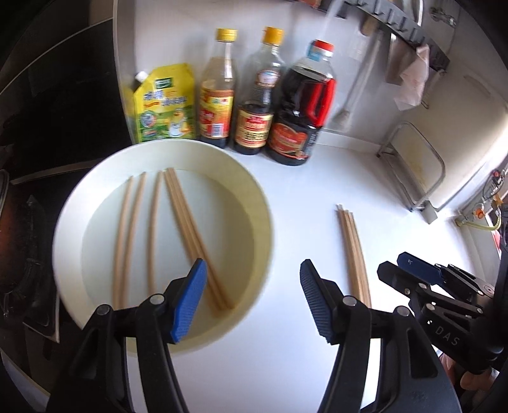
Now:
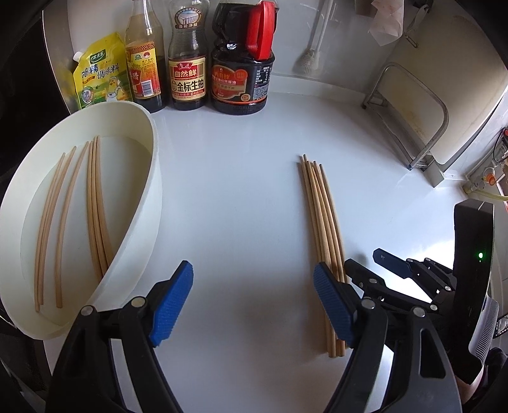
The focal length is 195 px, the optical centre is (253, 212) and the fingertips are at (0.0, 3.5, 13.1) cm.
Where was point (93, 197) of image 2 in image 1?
[187, 224]
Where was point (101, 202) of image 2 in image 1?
[195, 229]
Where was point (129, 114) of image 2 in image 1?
[213, 155]
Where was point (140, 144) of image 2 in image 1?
[220, 184]
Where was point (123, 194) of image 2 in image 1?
[218, 226]
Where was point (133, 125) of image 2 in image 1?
[216, 165]
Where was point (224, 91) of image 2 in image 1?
[284, 146]
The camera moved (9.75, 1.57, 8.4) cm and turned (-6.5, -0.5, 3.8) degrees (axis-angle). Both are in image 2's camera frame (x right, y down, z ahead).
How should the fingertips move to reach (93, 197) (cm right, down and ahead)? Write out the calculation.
In image 1: (187, 224)
Lens distortion: too large to triangulate
Depth by eye ≈ 16.6 cm
Right of the camera ≈ -18.3 cm
Down from the camera ≈ -1.8 cm
From the fingertips = (right, down, depth) - fingertips = (-18.3, -1.8, 16.6) - (0.0, 3.5, 13.1) = (-18.3, -5.3, 3.5) cm
Between the fingers? no
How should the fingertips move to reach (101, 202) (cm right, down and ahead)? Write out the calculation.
In image 1: (195, 229)
Lens distortion: too large to triangulate
Depth by eye ≈ 16.6 cm
Right of the camera ≈ -16.7 cm
Down from the camera ≈ -1.1 cm
From the fingertips = (right, down, depth) - fingertips = (-16.7, -1.1, 16.6) - (0.0, 3.5, 13.1) = (-16.7, -4.6, 3.5) cm
Between the fingers? no
